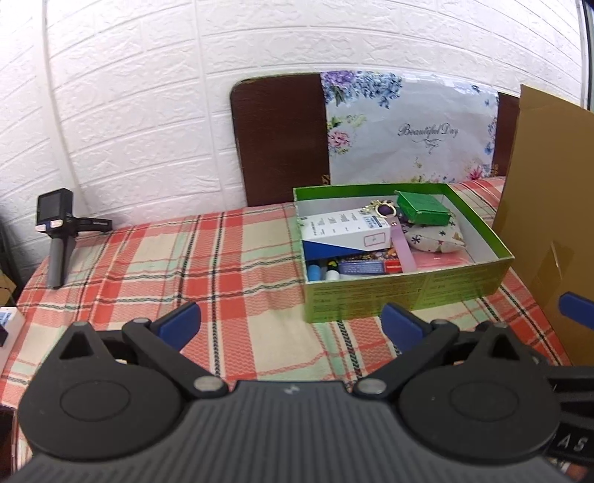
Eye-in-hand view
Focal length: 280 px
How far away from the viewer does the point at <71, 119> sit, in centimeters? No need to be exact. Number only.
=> 39
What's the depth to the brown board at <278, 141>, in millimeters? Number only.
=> 492
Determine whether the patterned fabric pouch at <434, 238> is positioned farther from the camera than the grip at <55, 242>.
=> nope
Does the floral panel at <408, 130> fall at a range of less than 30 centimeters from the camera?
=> nope
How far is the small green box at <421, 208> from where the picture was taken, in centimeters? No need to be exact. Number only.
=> 33
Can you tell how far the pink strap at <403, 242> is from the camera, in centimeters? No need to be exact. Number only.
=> 33
